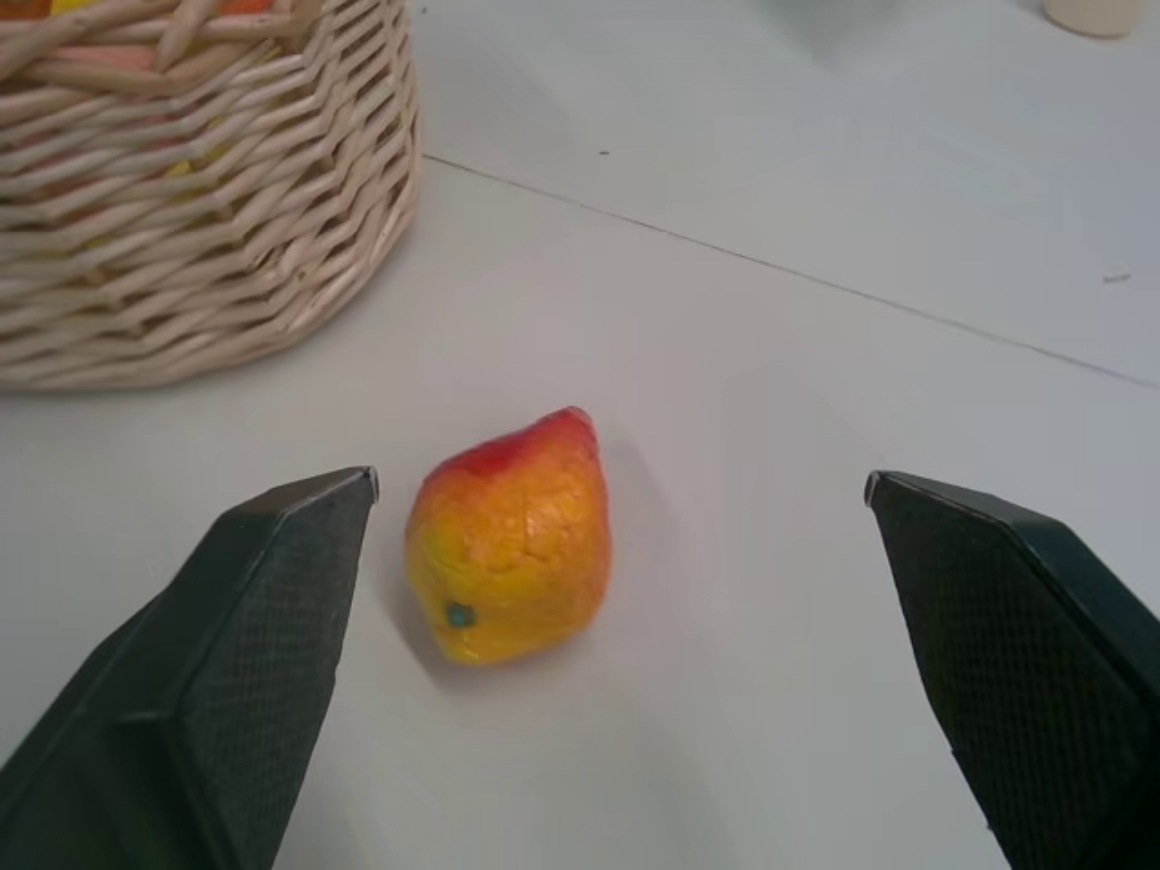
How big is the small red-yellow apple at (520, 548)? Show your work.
Real size ≈ 5.0 cm
Edge pixels: (476, 446), (561, 642)
Apparent size = √((561 - 476)² + (642 - 446)²) = 214 px
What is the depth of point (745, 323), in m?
0.26
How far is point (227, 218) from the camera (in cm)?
18.5
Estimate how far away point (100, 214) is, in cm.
16.8
